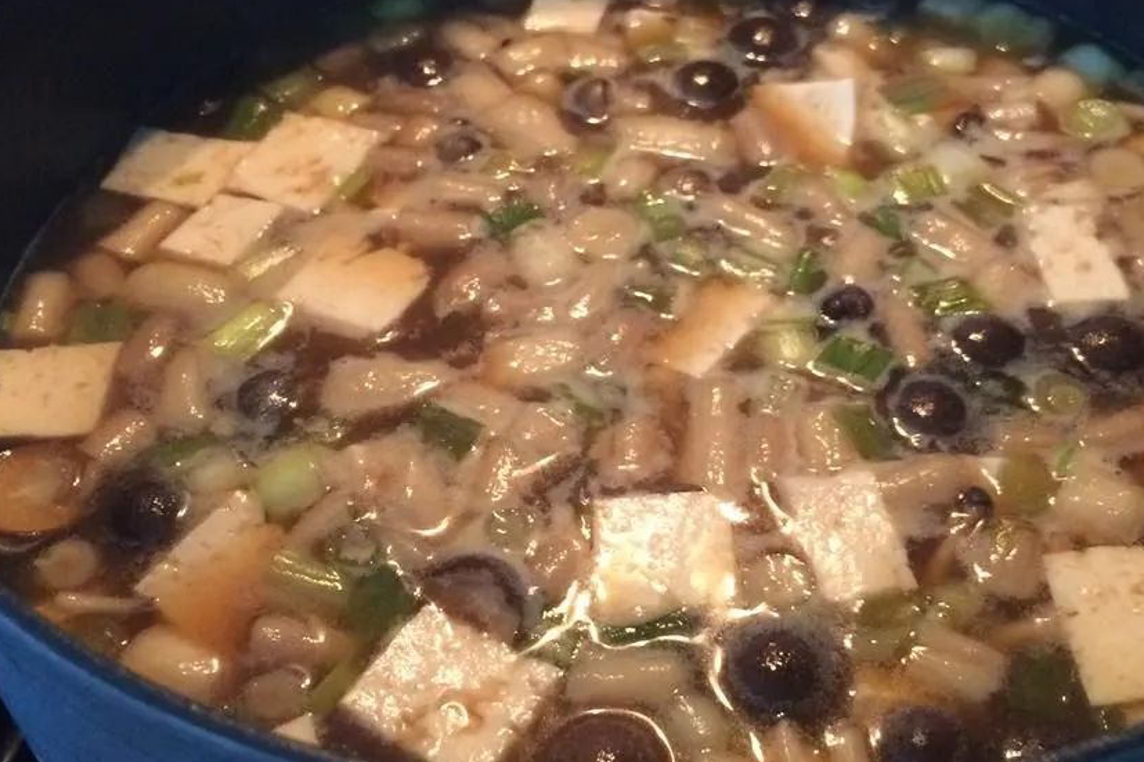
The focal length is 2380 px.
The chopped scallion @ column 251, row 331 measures 7 millimeters across.
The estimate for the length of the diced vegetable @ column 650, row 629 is 14 millimeters.
